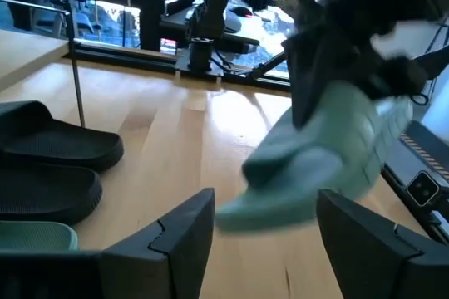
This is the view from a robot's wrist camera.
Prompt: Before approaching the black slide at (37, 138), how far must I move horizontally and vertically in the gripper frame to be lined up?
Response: 27.7 centimeters left; 4.8 centimeters down

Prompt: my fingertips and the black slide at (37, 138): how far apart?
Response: 37.2 centimeters

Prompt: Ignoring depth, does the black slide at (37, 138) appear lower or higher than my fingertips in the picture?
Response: higher

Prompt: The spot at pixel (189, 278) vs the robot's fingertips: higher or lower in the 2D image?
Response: lower

